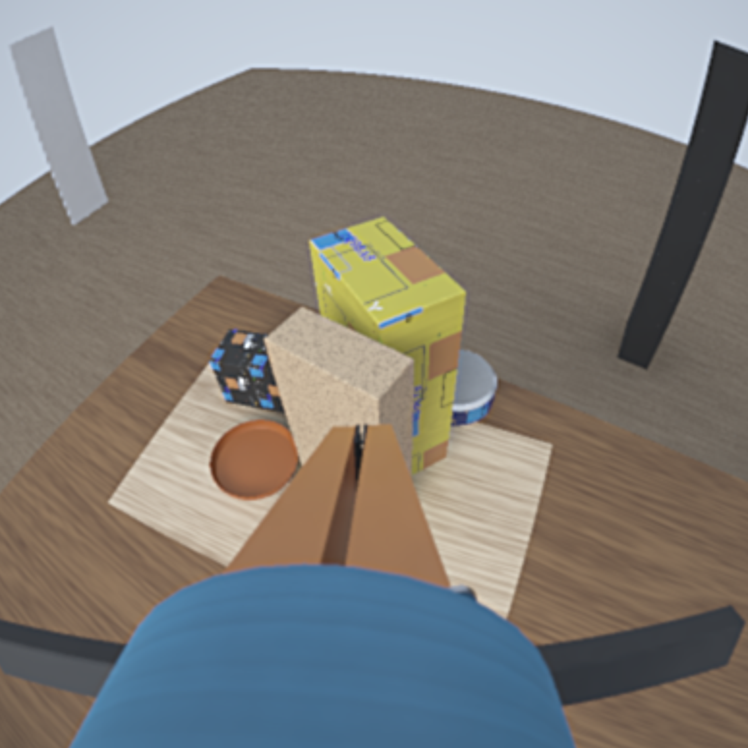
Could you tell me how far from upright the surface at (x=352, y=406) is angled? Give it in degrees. about 0°
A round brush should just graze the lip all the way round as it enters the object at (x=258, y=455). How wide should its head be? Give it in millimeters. about 91 millimeters
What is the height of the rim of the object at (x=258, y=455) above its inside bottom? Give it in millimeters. about 10 millimeters
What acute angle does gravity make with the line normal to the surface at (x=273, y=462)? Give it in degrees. about 0°
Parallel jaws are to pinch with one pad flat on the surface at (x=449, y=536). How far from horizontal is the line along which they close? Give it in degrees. about 90°
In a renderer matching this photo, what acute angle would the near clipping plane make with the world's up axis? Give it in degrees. about 48°
